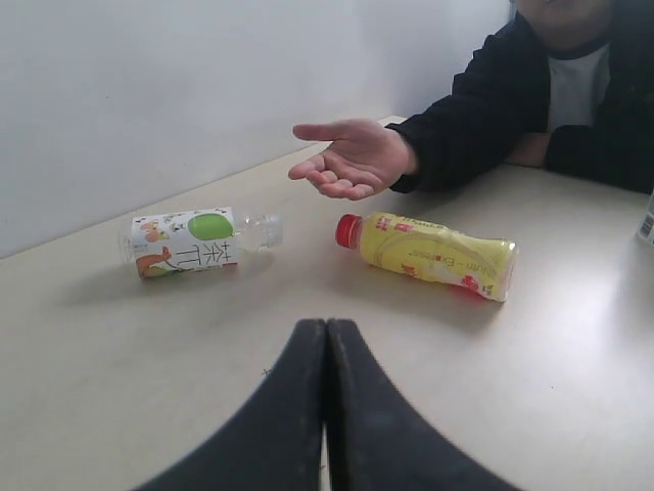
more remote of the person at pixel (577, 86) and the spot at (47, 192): The person at pixel (577, 86)
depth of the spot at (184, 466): 6.2 cm
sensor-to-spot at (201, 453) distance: 6.6 cm
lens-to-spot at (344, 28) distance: 92.0 cm
